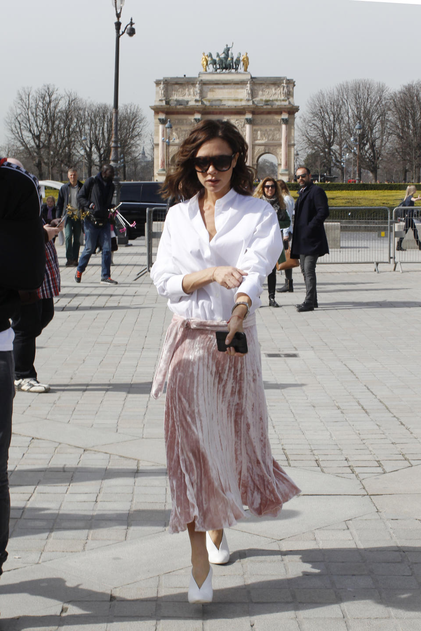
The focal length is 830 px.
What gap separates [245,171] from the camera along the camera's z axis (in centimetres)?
333

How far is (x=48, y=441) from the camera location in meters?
5.13

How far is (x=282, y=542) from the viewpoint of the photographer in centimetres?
364

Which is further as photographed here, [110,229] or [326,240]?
[110,229]

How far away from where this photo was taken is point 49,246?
257 inches

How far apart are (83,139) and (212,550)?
7642 cm

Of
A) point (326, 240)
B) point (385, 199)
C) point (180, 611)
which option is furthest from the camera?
point (385, 199)

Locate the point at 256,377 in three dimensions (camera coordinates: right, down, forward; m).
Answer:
(0.18, 0.24, 3.24)

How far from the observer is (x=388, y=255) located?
1752 cm

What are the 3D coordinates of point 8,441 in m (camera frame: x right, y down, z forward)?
(-0.71, 0.44, 2.91)

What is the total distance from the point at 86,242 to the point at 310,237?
4.38m

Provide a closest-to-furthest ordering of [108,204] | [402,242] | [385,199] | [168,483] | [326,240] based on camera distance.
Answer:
1. [168,483]
2. [326,240]
3. [108,204]
4. [402,242]
5. [385,199]

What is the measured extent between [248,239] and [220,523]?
3.48ft

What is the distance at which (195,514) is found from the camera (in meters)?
3.04

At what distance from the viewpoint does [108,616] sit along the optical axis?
116 inches

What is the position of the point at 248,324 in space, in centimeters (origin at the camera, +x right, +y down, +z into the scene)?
(15, 4, 316)

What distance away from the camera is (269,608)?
9.92 feet

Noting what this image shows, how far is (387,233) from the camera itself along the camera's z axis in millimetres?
17031

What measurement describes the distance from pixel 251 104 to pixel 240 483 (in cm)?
7815

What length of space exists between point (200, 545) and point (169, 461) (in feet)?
1.07

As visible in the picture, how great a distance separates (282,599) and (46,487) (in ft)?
5.49

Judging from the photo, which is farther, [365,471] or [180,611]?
[365,471]

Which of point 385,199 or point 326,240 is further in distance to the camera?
point 385,199
